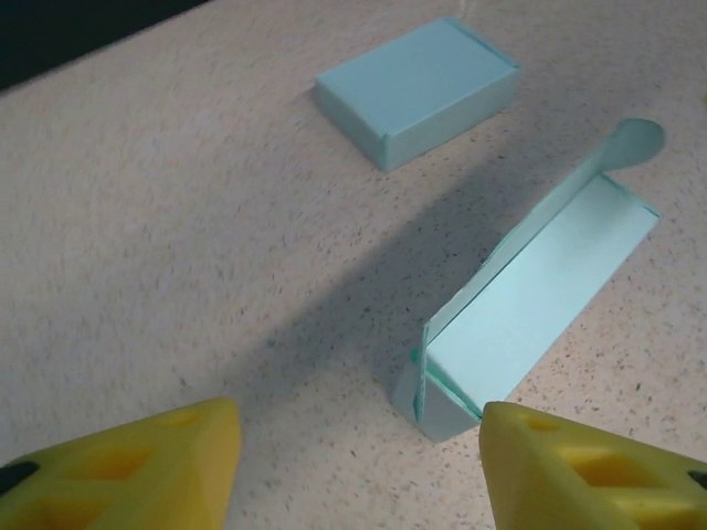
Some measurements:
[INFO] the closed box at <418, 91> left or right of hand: right
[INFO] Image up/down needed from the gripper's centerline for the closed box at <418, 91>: up
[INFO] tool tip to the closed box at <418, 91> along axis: 330 millimeters
